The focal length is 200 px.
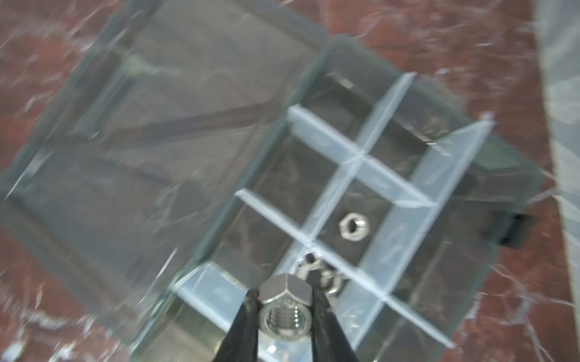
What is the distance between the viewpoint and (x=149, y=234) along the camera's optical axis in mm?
207

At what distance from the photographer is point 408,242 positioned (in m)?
0.154

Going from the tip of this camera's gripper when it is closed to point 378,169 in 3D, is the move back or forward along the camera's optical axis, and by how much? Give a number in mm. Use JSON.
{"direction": "forward", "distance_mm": 61}

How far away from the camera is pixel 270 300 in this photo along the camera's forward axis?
0.265 feet

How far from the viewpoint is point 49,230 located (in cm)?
20.7

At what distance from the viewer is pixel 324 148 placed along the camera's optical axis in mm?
192

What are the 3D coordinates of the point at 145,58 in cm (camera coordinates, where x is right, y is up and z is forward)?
(-14.6, 12.3, 21.7)

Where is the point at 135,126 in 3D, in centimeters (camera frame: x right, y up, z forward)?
(-15.4, 5.4, 21.3)

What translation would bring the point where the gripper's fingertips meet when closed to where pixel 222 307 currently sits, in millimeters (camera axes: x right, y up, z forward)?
(-44, -36, 57)

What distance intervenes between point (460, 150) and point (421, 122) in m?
0.050

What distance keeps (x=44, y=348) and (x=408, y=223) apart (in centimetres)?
36.2

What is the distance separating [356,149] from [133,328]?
0.264 meters

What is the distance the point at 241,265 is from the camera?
0.668 ft

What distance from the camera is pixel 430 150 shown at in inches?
8.25

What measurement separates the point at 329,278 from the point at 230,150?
156 mm

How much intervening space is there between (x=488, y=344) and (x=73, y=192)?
0.442 m

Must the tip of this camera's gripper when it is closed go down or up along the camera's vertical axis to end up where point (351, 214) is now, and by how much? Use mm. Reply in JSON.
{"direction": "up", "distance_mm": 20}

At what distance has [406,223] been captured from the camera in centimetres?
17.0

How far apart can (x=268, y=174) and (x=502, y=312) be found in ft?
0.880

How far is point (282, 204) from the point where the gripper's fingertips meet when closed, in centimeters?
11.7

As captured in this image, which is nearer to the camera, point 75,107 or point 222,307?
point 222,307

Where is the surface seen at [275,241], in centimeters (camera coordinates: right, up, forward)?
(-0.8, -5.5, 20.5)

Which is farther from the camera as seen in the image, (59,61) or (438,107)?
(59,61)

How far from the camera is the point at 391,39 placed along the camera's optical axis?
221mm

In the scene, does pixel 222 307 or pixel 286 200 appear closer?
pixel 222 307
